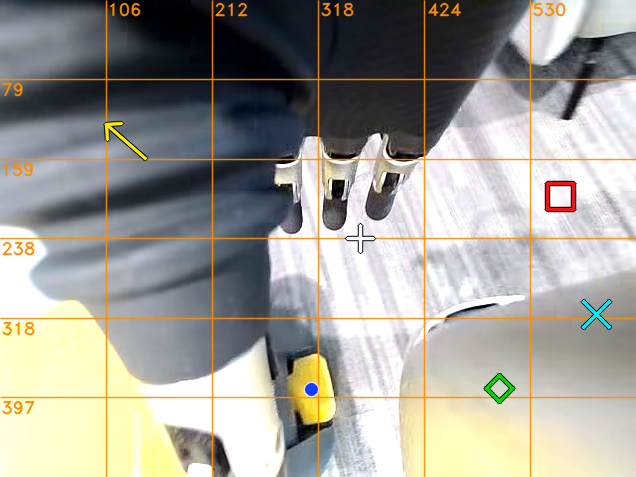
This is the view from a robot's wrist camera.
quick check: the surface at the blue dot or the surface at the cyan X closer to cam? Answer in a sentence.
From the camera's viewpoint, the closer of the surface at the blue dot and the surface at the cyan X is the surface at the cyan X.
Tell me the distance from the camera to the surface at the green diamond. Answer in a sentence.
The surface at the green diamond is at a depth of 5.3 inches.
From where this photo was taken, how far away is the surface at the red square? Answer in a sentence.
Seen from the camera, the surface at the red square lies at a depth of 19.5 inches.
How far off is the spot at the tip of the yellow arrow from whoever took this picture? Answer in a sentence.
The spot at the tip of the yellow arrow appears at a camera distance of 1.5 inches.
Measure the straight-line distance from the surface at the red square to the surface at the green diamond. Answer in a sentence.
The straight-line distance between the surface at the red square and the surface at the green diamond is 20.3 inches.
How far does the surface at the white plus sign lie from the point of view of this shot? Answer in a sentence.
The range from the camera to the surface at the white plus sign is 24.7 inches.
